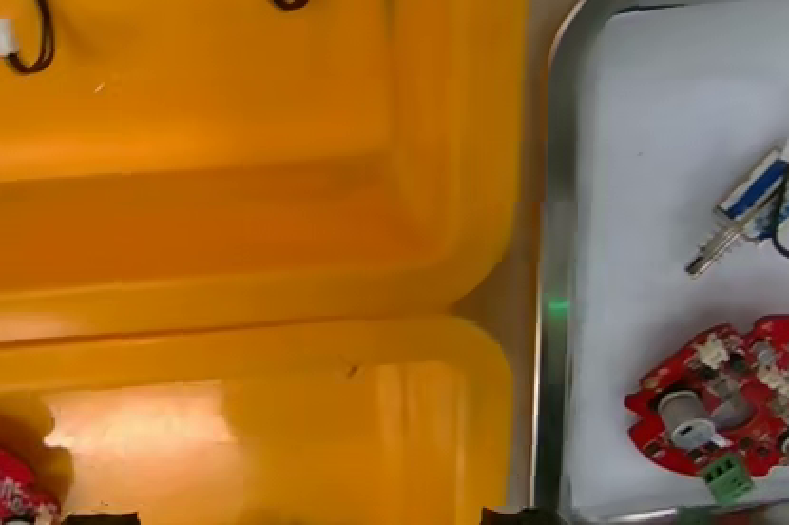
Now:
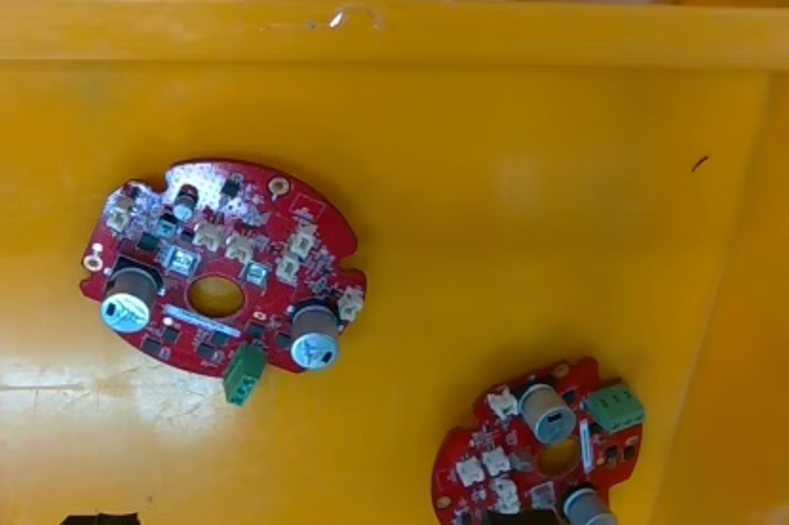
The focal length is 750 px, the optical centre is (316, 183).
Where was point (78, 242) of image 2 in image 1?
out of view
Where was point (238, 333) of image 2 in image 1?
out of view
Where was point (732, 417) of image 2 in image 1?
out of view
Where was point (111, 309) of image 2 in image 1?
out of view
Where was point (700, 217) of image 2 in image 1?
[368, 412]
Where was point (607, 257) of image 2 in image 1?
[289, 452]
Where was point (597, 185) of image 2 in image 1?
[261, 396]
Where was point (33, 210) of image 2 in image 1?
out of view
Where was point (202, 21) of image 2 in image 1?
out of view
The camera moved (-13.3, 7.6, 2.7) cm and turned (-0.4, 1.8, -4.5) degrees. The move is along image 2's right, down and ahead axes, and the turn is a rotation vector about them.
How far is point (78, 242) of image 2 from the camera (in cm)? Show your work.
Same point in image 1: out of view, so can't triangulate
Depth by eye ~ 25.1 cm
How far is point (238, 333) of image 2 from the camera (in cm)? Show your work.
Same point in image 1: out of view, so can't triangulate
Depth by eye ~ 26.3 cm
